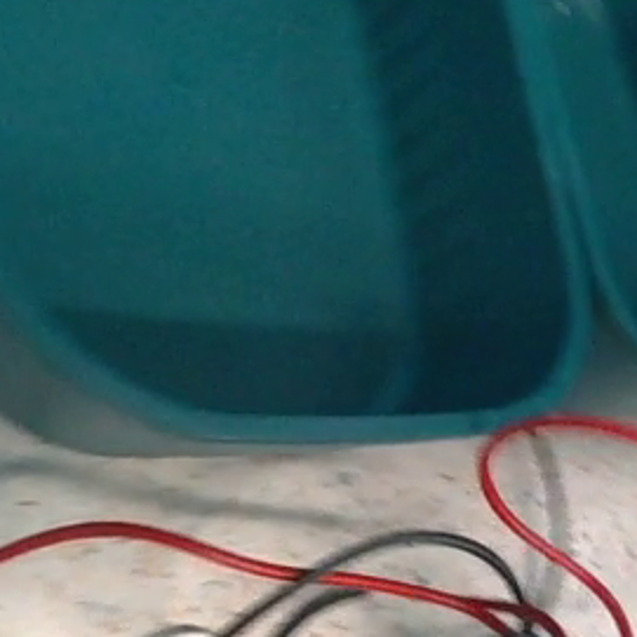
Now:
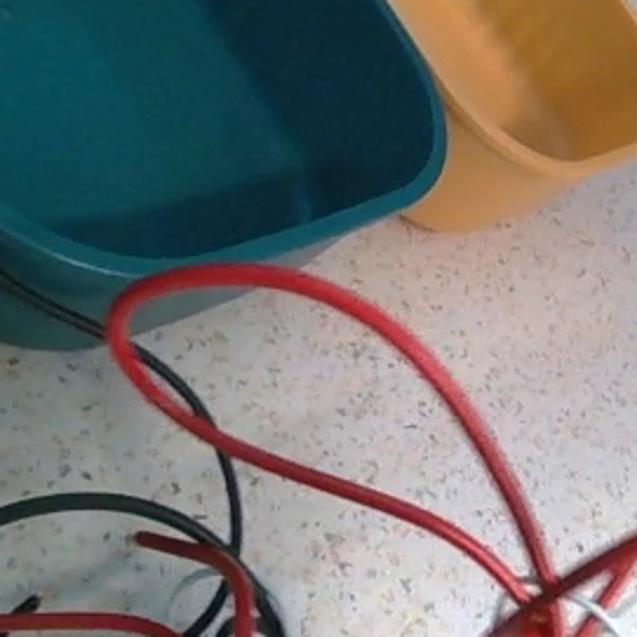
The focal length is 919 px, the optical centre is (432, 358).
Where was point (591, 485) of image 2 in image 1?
out of view
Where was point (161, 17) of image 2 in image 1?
[631, 192]
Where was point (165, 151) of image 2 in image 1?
[620, 291]
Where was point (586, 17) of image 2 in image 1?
out of view
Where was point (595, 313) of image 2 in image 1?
out of view
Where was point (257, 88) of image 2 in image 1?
out of view
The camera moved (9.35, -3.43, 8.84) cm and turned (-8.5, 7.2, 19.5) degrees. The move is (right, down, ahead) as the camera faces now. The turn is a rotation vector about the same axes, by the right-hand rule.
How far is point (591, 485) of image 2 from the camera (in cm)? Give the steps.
Same point in image 1: out of view, so can't triangulate
Depth ≈ 35.3 cm
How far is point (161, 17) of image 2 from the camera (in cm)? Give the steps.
Same point in image 1: (631, 192)
Lens distortion: small
Without the rotation = (631, 192) rotated by (8.5, -7.2, -19.5) degrees = (429, 12)
Disparity in x = 429 - 161 = 268 px
Pixels from centre = 429 - 432 = -3 px
Depth = (focal length * move right - pixels from centre * move ahead) / disparity = (919 * 9.35 - (-3) * 8.84) / 268 = (8592.65 - (-26.52)) / 268 = 8619.17 / 268 = 32.2 cm
